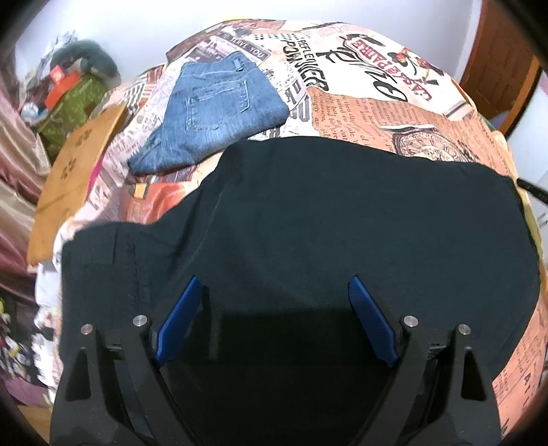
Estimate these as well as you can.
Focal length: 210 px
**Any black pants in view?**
yes

